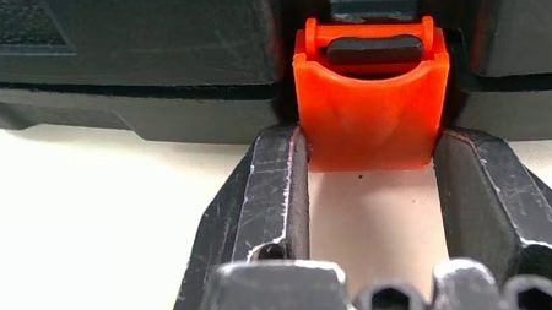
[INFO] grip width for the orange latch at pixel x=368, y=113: 0.025 m
